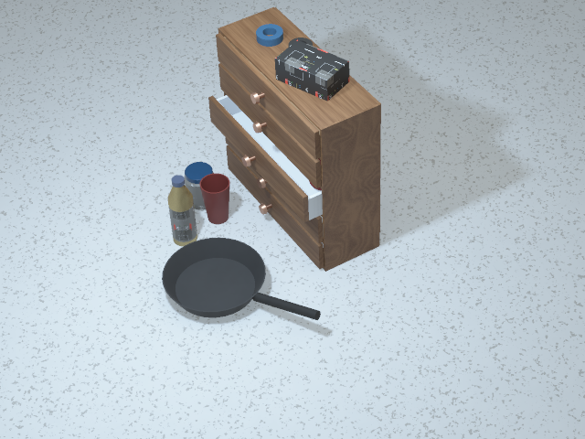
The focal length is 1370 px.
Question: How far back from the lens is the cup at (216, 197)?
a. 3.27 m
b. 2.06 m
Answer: a

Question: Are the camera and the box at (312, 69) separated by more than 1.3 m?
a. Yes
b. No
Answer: a

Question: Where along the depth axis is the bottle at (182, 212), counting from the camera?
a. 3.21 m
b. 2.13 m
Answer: a

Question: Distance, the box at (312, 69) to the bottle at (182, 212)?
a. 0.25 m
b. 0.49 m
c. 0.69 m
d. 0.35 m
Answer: b

